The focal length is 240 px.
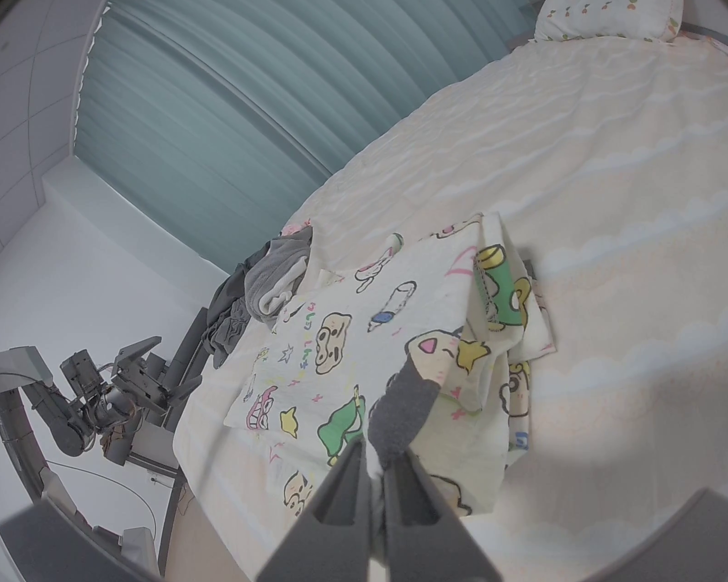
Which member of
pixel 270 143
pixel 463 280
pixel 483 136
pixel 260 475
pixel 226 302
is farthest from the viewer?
pixel 270 143

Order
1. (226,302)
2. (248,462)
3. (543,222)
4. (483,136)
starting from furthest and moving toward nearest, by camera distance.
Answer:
(226,302) > (483,136) > (248,462) > (543,222)

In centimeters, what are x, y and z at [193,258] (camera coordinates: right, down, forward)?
(-177.9, -36.8, 215.0)

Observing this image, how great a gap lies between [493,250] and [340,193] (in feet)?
2.47

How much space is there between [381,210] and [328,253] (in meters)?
0.13

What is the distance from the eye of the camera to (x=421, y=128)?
60.5cm

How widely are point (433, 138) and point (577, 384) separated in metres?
0.53

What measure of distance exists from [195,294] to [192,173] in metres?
1.15

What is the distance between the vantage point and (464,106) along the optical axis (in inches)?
18.73

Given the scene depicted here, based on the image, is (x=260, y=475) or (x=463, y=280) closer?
(x=463, y=280)

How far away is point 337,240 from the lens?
1.519 ft

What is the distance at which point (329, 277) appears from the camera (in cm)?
29.3

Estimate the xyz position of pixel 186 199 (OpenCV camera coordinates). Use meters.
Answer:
(-1.559, -0.831, 1.733)

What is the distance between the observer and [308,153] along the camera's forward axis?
143.0 centimetres

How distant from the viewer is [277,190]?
5.414ft

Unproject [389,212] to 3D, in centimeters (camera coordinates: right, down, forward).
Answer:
(3.8, -11.9, 35.0)

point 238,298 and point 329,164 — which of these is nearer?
point 238,298

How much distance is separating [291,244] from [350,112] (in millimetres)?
1194

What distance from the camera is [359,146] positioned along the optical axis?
1379 millimetres

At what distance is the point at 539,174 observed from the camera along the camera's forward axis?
17.4 cm

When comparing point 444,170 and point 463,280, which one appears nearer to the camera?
point 463,280

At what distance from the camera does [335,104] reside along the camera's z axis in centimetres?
119.8

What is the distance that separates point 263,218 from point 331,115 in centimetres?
98.6
